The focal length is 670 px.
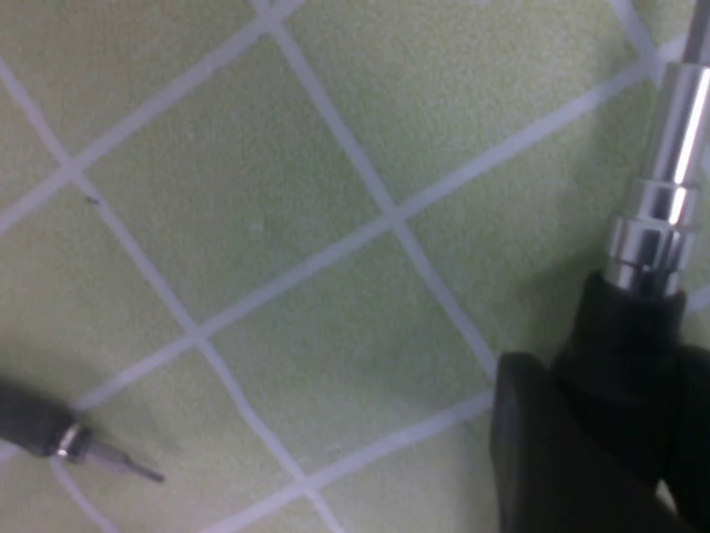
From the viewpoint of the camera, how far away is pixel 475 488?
5.62 inches

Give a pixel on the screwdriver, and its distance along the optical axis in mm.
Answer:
[656,222], 108 mm

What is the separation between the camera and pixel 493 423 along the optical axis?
0.407 ft

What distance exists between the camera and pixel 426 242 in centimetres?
12.8

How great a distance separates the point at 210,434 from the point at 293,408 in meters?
0.021

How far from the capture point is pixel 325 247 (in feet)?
0.433

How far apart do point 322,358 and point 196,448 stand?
0.038 metres

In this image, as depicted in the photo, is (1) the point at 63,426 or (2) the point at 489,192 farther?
(1) the point at 63,426

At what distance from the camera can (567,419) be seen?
0.301 feet

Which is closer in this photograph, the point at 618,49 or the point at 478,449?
the point at 618,49

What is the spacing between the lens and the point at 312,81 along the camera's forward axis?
0.403 feet

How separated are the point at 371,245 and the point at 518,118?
0.036 metres

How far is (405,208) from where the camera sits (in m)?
0.127

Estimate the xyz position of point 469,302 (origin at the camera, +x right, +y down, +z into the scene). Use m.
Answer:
(0.023, 0.004, 0.130)

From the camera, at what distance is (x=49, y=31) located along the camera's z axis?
12.8 cm

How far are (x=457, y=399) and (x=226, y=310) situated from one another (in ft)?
0.167

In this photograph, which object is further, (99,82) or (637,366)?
(99,82)

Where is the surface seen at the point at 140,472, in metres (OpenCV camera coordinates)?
(-0.049, 0.044, 0.157)
